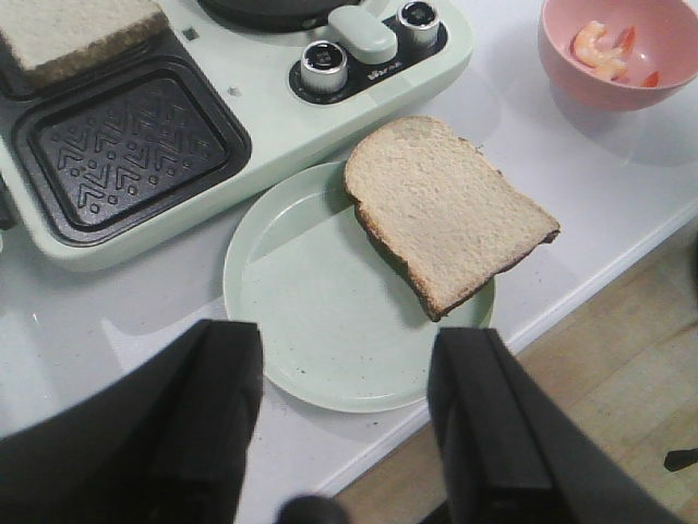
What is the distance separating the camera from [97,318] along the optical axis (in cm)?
36.4

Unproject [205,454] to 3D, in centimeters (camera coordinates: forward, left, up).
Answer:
(7.7, 2.1, -3.1)

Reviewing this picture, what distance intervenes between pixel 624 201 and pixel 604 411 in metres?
0.846

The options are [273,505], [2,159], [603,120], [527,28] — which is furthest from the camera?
[527,28]

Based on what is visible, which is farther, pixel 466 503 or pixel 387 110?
pixel 387 110

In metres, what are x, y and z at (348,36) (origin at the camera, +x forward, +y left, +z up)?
(0.360, 0.001, 0.135)

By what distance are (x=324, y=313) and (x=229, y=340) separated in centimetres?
26.1

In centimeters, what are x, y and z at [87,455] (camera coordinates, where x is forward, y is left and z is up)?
(6.8, 3.3, -2.7)

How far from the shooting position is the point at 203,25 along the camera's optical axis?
41.4 cm

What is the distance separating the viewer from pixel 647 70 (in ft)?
1.534

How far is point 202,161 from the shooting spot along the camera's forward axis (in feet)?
1.178

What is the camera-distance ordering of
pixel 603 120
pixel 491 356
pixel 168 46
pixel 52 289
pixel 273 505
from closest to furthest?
pixel 491 356, pixel 273 505, pixel 52 289, pixel 168 46, pixel 603 120

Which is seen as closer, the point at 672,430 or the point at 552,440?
the point at 552,440

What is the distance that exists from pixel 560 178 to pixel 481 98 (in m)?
0.098

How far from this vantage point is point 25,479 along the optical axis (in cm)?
6.3

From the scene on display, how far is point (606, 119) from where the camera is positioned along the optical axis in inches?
18.16

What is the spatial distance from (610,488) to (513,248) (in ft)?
0.990

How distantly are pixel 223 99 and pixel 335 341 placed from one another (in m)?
0.186

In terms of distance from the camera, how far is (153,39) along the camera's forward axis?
404 mm

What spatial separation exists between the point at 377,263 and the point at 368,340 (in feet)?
0.191

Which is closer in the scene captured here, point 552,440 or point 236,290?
point 552,440

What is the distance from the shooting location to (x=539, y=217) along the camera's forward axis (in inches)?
14.52

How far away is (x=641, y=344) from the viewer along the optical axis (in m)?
1.180
